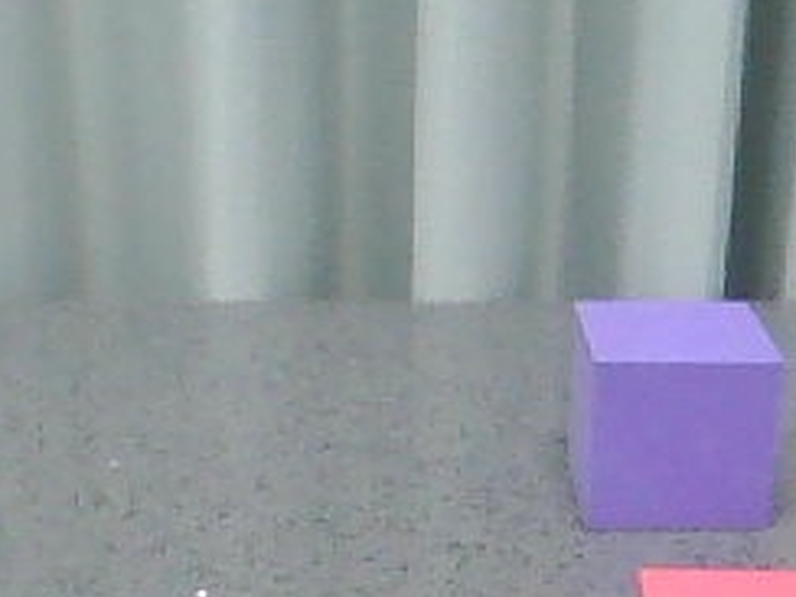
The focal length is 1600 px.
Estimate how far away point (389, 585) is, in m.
0.480
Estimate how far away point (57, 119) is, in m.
0.709
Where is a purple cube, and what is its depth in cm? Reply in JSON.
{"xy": [680, 380], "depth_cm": 49.8}
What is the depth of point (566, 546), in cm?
50.6
